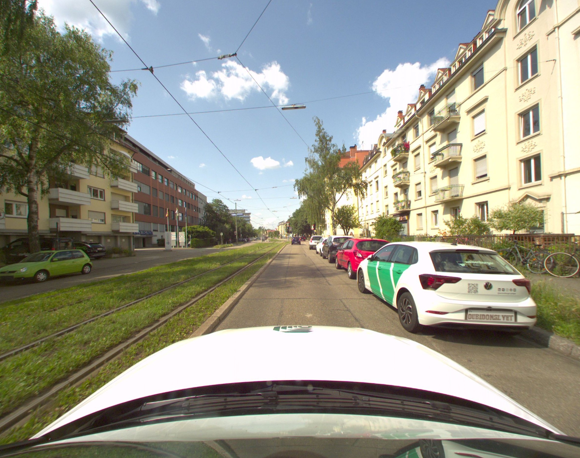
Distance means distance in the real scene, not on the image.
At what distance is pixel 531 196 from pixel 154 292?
767 inches

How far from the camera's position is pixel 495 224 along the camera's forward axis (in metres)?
10.7

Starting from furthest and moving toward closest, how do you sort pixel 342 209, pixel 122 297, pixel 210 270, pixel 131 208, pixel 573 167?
1. pixel 342 209
2. pixel 131 208
3. pixel 573 167
4. pixel 210 270
5. pixel 122 297

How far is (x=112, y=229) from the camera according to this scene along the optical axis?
99.0ft

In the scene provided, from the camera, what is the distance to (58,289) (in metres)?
7.88

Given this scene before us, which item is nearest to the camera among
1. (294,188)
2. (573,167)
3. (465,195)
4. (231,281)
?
(231,281)

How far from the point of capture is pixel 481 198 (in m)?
17.3

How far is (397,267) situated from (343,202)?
46.7 m

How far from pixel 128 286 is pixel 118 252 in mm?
20061

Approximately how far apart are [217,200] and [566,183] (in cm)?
7043

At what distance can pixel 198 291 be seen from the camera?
6.67 metres

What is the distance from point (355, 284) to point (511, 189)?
14.4m

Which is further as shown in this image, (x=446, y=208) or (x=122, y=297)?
(x=446, y=208)

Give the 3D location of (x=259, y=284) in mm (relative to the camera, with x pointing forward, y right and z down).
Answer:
(7476, -966, 1753)

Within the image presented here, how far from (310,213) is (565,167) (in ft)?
92.5

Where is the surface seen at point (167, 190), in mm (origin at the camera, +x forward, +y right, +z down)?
(65695, -33776, -10450)

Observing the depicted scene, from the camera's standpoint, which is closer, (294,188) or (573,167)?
(573,167)

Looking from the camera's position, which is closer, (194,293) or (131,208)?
(194,293)

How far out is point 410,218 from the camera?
91.3 ft

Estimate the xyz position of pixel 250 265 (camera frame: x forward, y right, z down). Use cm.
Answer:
(1248, -206, 192)

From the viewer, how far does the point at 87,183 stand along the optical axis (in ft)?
89.2

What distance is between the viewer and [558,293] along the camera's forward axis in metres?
4.43

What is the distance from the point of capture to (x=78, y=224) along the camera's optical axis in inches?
968
